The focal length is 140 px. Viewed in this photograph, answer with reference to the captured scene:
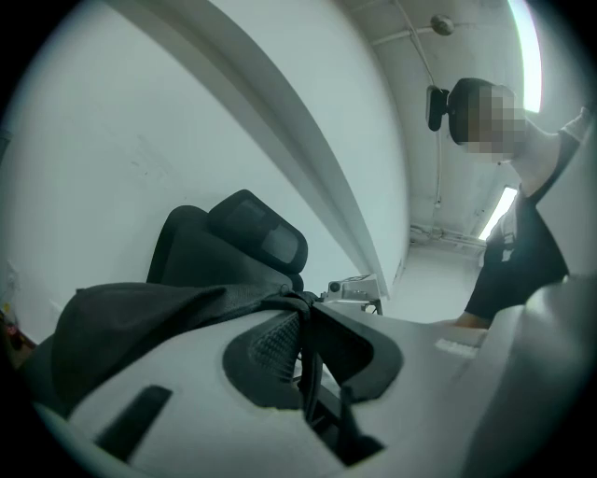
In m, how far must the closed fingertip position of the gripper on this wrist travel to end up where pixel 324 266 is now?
0.840

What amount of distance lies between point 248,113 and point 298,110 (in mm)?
189

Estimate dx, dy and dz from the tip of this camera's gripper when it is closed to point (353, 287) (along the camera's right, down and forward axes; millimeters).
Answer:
(80, 26, 108)

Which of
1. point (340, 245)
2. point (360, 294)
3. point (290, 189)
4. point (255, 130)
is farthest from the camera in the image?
point (340, 245)

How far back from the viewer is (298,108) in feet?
1.313

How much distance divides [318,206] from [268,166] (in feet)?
1.162

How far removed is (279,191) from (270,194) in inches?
1.69

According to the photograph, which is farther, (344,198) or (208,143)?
(344,198)

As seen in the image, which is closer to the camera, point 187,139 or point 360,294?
point 360,294

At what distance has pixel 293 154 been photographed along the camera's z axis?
1.903 feet

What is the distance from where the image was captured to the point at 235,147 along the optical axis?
42.0 centimetres

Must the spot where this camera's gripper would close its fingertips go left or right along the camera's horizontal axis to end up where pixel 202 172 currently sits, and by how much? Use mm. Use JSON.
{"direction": "left", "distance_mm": 315}

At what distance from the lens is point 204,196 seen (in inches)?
15.47

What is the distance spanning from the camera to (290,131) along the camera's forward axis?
511 mm

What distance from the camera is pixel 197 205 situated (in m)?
0.383

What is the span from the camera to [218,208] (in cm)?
40.7

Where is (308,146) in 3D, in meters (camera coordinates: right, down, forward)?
(0.037, -0.403, 0.545)

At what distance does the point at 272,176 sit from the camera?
1.790 feet

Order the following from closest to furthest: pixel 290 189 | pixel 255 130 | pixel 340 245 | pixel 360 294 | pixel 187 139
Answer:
pixel 360 294 < pixel 187 139 < pixel 255 130 < pixel 290 189 < pixel 340 245

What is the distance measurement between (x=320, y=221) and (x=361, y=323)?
75.0 centimetres

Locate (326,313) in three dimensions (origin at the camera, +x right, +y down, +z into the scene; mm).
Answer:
(18, 50, 88)

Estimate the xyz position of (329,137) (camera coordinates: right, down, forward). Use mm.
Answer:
(119, -400, 480)

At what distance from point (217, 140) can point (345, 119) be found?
1.815 feet

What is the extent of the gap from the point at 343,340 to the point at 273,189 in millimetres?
575

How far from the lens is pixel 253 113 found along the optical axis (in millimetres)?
419

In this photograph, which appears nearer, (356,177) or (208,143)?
(208,143)

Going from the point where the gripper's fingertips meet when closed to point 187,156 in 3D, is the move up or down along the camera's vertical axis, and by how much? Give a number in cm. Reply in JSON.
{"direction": "up", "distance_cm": 30.7}
